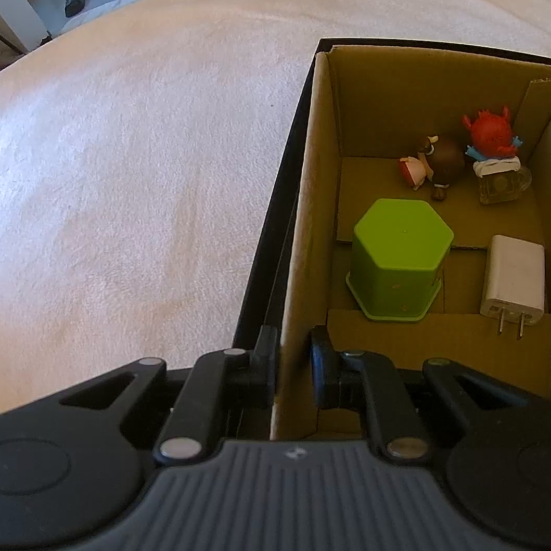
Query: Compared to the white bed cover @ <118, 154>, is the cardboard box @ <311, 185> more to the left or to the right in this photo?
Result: Right.
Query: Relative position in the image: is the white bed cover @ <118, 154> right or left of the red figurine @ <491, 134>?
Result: Left.
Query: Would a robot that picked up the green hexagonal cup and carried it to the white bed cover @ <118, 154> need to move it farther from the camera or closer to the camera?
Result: Farther.
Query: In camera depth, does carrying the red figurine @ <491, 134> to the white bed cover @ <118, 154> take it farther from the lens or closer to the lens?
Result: Farther.
